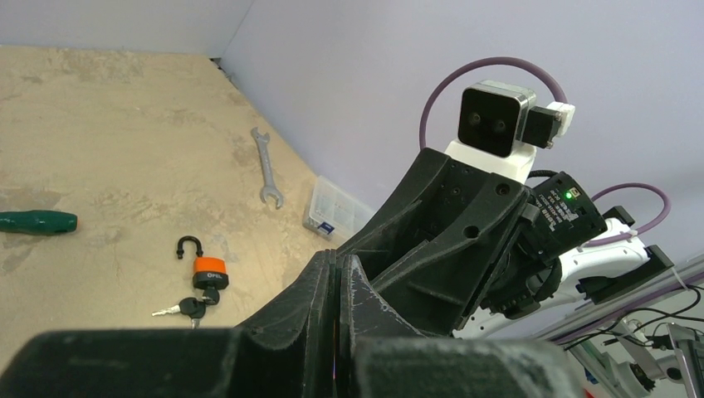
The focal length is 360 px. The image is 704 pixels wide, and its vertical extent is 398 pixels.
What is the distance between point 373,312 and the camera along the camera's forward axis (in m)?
0.084

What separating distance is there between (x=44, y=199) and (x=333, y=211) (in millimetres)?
462

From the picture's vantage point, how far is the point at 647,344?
750 mm

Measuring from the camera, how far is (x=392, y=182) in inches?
33.23

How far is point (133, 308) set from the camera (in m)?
0.421

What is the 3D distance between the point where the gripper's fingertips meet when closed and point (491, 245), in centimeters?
9.1

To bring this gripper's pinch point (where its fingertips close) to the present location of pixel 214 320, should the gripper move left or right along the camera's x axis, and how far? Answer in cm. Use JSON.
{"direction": "left", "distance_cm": 18.5}

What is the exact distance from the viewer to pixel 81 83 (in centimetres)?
57.3

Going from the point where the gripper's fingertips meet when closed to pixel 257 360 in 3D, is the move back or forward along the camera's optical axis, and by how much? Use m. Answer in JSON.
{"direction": "back", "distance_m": 0.106}

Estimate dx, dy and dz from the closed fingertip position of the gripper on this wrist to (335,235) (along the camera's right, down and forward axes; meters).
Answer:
(-0.036, 0.045, 0.580)

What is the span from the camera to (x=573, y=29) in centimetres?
61.6

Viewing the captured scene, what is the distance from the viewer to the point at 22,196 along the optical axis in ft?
1.364

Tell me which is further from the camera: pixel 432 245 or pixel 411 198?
pixel 411 198

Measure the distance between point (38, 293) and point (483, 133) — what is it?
46.2cm

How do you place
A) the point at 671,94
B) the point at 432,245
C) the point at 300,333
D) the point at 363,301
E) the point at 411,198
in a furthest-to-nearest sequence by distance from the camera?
the point at 671,94, the point at 411,198, the point at 432,245, the point at 363,301, the point at 300,333

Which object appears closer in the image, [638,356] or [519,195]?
[519,195]

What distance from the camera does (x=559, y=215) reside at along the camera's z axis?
266mm

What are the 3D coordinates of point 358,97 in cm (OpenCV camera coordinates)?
(0.1, -23.8, 81.2)

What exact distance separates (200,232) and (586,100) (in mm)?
704

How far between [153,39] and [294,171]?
0.390m

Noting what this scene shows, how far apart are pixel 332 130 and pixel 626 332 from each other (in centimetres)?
77.0

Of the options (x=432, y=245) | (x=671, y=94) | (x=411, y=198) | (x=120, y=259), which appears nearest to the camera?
(x=432, y=245)

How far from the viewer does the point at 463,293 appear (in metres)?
0.193

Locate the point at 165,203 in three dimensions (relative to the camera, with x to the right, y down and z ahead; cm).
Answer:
(-29.2, 0.2, 53.9)

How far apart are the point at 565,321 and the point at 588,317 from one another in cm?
4.3

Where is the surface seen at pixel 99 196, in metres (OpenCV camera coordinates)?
(-0.348, -0.007, 0.476)

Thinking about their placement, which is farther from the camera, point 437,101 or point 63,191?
point 437,101
